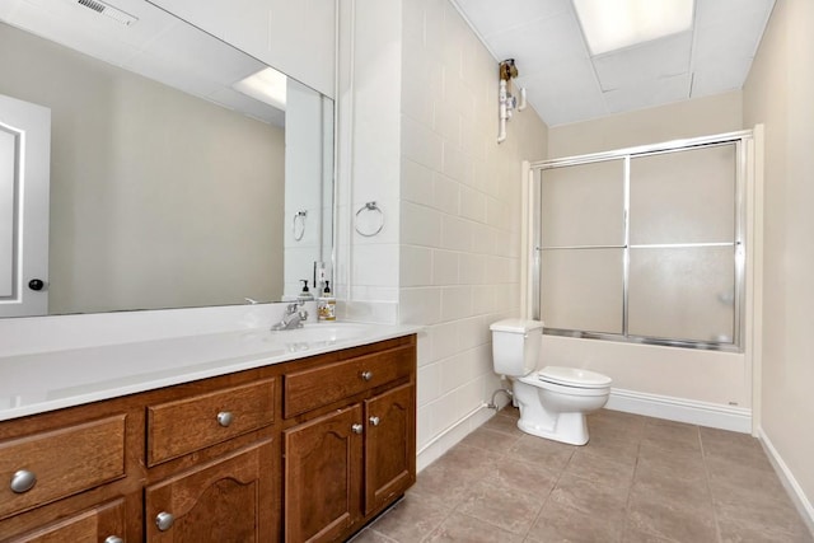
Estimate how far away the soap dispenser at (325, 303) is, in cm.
188.2
